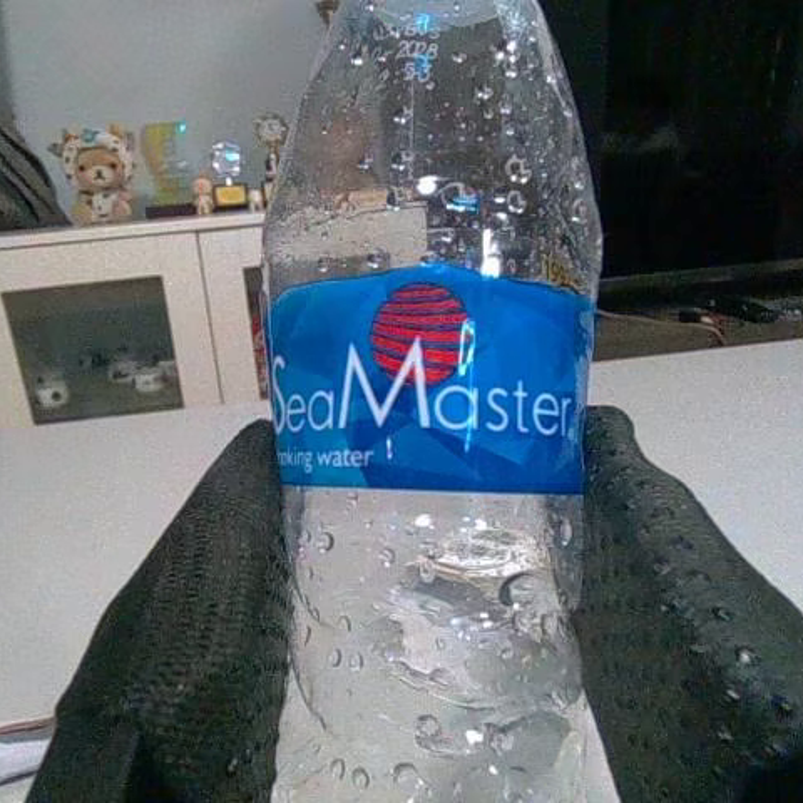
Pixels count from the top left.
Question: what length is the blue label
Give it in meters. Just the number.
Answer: 0.040

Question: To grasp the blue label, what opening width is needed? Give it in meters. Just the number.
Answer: 0.026

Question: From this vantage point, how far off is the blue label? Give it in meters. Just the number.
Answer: 0.078

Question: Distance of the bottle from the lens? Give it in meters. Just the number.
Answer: 0.082

